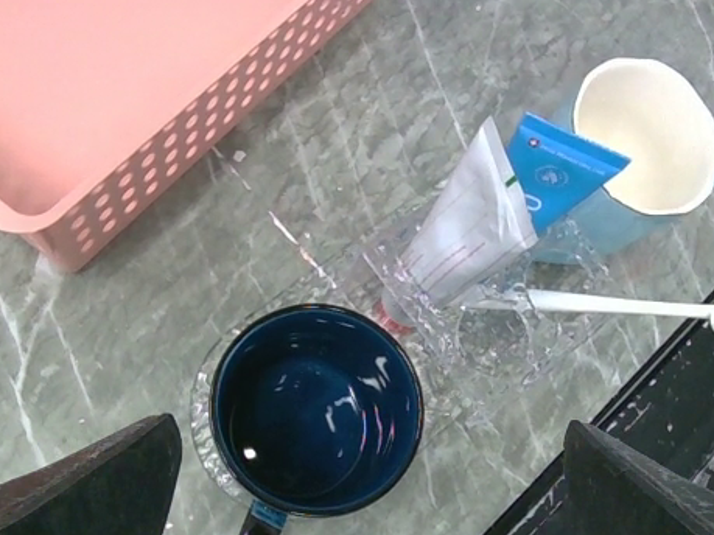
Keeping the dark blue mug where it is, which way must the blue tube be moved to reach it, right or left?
left

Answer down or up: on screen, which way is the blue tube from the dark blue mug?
up

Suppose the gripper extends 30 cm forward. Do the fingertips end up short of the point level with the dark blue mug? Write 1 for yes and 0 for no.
0

